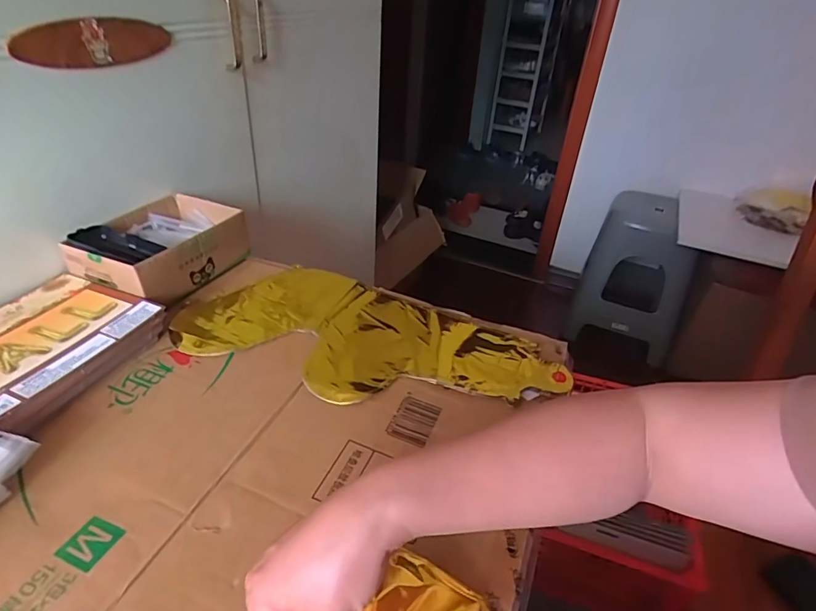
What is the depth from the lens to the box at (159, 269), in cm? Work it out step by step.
Edges: (87, 279), (242, 211)
Real size across the view ≈ 22.0 cm
Size in pixels = √((242 - 87)² + (279 - 211)²) = 169 px
Focal length ≈ 480 px
Depth = focal length × real size / size in pixels = 480 × 22.0 / 169 = 62.5 cm
